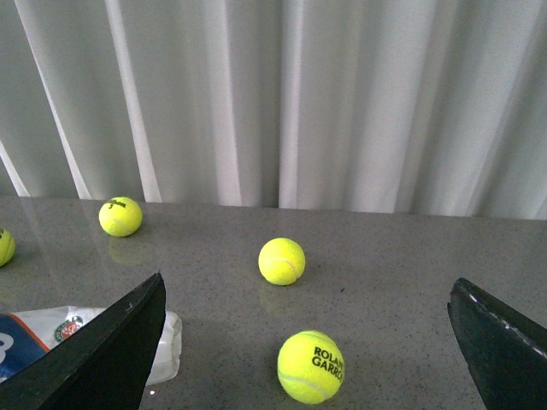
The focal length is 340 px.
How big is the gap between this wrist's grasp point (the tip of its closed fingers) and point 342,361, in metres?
0.274

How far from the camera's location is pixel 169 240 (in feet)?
1.992

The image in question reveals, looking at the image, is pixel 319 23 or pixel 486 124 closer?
pixel 319 23

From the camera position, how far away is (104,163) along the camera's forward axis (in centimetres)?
70.8

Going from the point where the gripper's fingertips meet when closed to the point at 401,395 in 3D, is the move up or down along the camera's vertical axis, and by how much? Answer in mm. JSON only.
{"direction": "down", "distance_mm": 174}

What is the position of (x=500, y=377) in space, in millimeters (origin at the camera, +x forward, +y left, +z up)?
(80, -54, -40)

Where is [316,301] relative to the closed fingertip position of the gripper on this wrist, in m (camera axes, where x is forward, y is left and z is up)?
(0.374, -0.052, -0.107)

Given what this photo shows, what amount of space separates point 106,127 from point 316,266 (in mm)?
493

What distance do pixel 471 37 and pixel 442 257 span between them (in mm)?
363

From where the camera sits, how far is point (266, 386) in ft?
1.185

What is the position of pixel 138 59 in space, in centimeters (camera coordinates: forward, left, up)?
(56.2, 22.6, 24.9)

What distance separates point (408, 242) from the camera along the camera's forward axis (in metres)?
0.610

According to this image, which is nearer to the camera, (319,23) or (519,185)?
(319,23)

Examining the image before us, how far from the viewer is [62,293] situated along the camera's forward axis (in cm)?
48.5

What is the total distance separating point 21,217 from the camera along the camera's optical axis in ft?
2.211

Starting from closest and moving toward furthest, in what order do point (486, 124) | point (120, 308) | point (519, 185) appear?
point (120, 308)
point (486, 124)
point (519, 185)

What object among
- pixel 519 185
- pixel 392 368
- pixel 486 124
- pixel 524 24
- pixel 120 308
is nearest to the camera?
pixel 120 308

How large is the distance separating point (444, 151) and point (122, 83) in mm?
611

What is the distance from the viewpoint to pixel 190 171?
72.1 centimetres

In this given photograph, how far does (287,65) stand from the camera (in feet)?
1.850

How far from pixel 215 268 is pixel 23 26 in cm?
49.2

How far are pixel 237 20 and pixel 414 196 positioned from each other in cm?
48.6

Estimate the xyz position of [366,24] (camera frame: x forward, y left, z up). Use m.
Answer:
(0.543, -0.148, 0.297)

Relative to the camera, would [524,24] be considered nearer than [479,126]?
Yes

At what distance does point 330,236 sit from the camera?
0.624 m

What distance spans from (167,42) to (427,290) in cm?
57.7

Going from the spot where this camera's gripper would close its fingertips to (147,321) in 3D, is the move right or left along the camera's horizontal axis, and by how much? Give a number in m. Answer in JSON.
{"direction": "left", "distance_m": 0.040}
